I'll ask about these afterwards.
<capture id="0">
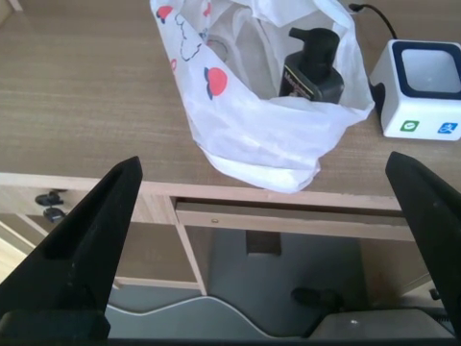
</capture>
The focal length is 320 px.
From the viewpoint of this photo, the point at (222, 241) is 103.7cm away.
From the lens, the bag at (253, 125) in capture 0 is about 27.9cm away.
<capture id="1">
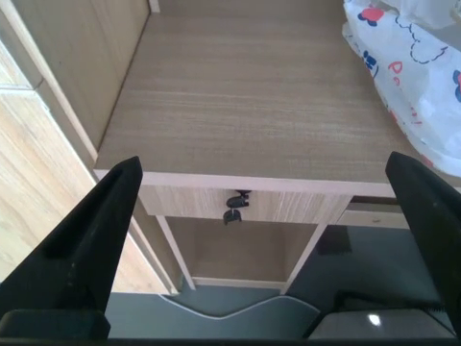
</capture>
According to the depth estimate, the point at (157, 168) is 35.5cm from the camera.
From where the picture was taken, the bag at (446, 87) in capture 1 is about 30.1cm away.
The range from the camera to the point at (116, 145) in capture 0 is 37.8cm.
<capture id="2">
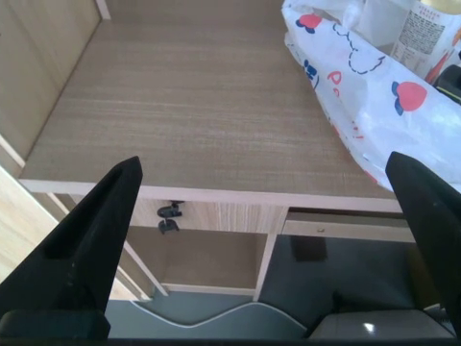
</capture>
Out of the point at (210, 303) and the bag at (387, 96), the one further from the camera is the point at (210, 303).
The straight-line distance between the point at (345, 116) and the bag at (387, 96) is 5.0cm.
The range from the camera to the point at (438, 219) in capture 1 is 9.3cm.
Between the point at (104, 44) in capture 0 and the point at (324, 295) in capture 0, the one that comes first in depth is the point at (104, 44) in capture 0.
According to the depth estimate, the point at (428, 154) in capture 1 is 33.1cm from the camera.
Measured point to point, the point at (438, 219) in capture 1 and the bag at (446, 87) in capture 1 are 27.3cm apart.
